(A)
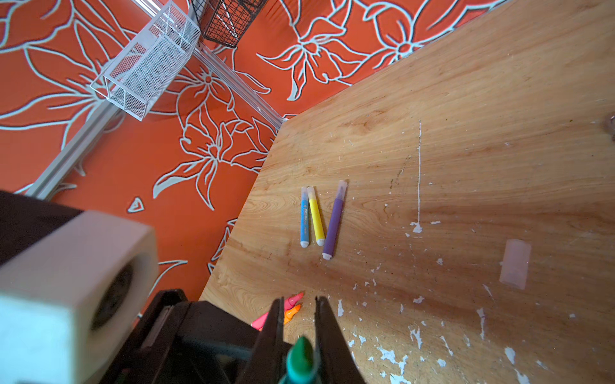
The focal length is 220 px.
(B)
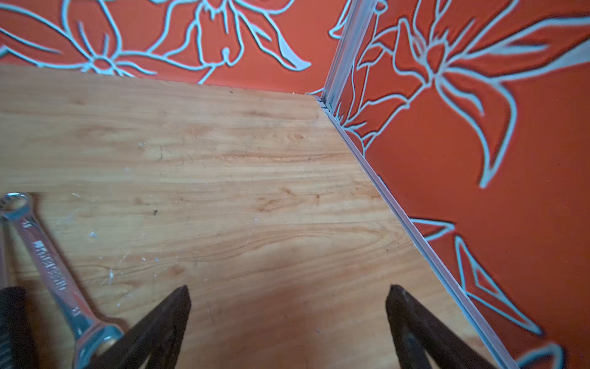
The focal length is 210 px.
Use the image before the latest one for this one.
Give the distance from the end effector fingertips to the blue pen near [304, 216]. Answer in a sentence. The fingertips are 33.1 cm from the blue pen near [304, 216].
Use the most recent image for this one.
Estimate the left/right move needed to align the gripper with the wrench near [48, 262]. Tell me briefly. Roughly 17.8 cm left.
